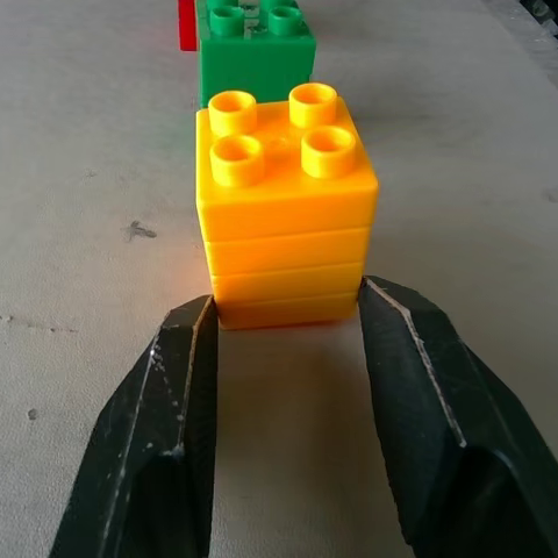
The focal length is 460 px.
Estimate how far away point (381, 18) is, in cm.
23.0
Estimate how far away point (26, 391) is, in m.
0.09
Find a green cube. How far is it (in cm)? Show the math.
Position in the image: (258, 47)
Edges: (198, 53), (316, 48)
Span in pixels = √((316 − 198)² + (53 − 48)²) = 118 px
Physical span ≈ 3.2 cm
Depth = focal length × physical span / span in pixels = 460 × 3.2 / 118 = 12.5 cm
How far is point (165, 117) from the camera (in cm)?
16.3
